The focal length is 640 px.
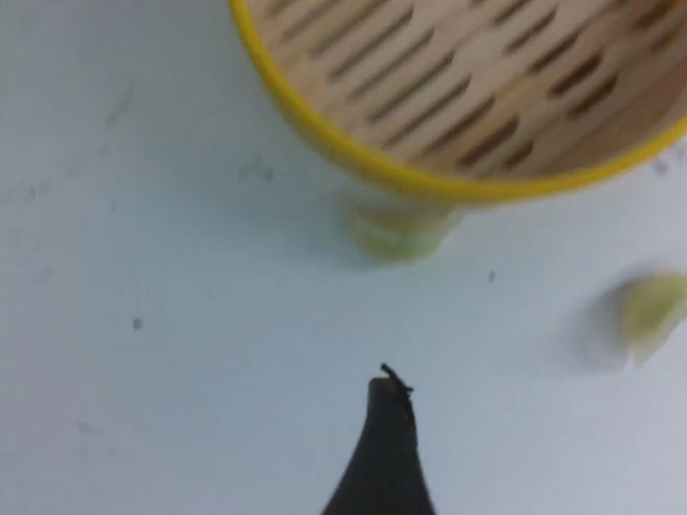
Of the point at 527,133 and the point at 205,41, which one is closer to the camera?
the point at 527,133

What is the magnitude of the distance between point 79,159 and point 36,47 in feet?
0.201

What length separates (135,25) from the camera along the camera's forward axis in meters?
0.325

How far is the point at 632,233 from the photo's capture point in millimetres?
325

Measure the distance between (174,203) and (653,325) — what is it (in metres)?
0.237

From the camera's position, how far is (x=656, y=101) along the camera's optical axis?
0.287 metres

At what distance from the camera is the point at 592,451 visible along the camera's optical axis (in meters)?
0.325

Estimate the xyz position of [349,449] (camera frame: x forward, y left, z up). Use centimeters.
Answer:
(32.4, -0.3, -9.6)

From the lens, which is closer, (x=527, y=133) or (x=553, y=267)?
(x=527, y=133)

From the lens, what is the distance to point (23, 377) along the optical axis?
0.321 metres

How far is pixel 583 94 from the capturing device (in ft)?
0.969

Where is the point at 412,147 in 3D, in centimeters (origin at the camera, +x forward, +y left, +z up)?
(29.5, -3.1, 5.0)

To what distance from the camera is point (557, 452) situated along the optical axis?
32.5 cm

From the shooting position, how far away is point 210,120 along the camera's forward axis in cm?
32.4

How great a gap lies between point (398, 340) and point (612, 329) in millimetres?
105

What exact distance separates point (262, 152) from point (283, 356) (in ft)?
0.338

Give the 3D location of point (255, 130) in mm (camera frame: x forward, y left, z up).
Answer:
(324, 44, 64)

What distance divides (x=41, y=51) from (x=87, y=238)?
9.7cm

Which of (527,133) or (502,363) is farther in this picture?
(502,363)

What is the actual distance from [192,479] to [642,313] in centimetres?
23.4

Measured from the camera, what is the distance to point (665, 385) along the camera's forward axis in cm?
32.5
